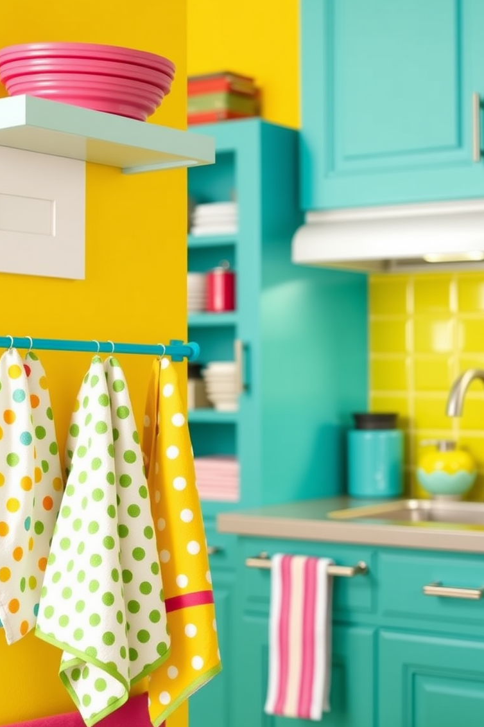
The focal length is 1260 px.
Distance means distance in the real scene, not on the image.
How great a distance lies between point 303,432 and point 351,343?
1.13ft

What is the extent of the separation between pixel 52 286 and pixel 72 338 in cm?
7

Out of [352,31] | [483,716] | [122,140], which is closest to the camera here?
[122,140]

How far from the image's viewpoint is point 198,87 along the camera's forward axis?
347 cm

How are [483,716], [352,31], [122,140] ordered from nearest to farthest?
[122,140] < [483,716] < [352,31]

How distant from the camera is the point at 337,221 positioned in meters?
3.26

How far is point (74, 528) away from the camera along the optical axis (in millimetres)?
1416

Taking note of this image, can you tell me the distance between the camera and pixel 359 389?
3615 mm

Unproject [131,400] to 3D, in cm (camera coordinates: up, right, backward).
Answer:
(-5, -15, -165)

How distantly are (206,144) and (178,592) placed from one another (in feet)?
1.81

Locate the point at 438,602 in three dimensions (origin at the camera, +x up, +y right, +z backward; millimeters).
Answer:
(-527, 435, -2776)

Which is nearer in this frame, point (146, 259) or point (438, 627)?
point (146, 259)

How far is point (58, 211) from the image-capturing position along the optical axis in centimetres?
155

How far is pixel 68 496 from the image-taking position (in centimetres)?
143

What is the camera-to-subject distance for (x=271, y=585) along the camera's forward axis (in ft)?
9.99

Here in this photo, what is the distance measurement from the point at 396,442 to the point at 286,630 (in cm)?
73

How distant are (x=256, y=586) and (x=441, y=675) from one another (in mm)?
520

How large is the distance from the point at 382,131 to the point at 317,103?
0.68ft

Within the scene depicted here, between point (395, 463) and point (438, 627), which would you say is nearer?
point (438, 627)

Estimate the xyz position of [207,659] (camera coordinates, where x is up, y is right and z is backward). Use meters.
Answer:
(-0.36, -0.04, -1.53)

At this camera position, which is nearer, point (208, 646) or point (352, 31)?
point (208, 646)

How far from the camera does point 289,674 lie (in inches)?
115

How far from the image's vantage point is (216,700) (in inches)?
127
